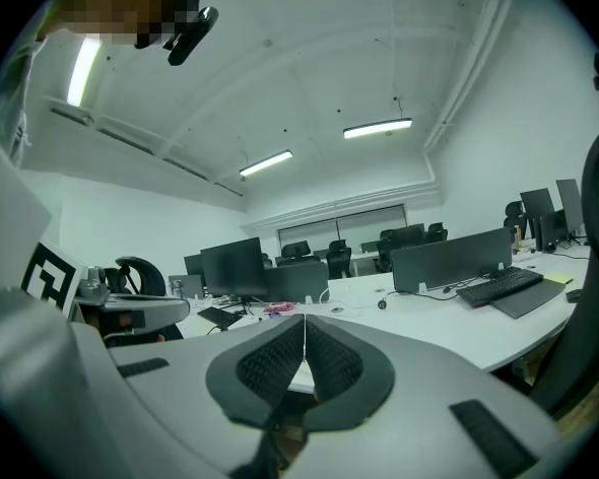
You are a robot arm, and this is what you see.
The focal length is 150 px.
Say the depth of the point at (430, 147). A rough figure will do.
Answer: Approx. 2.5 metres.
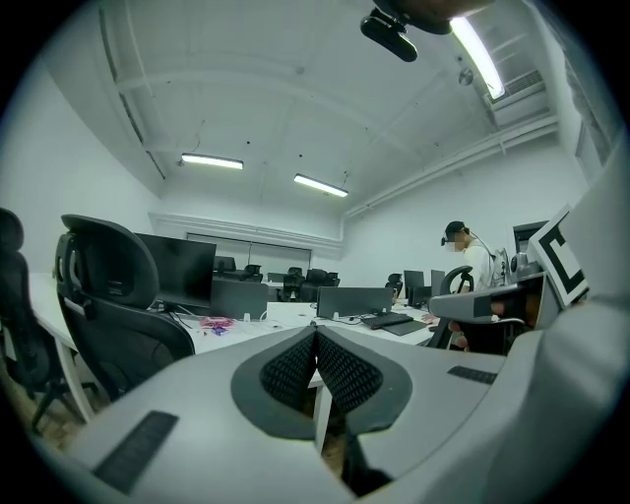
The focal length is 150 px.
Say the depth of the point at (225, 133). A rough figure will do.
Answer: Approx. 2.1 metres.
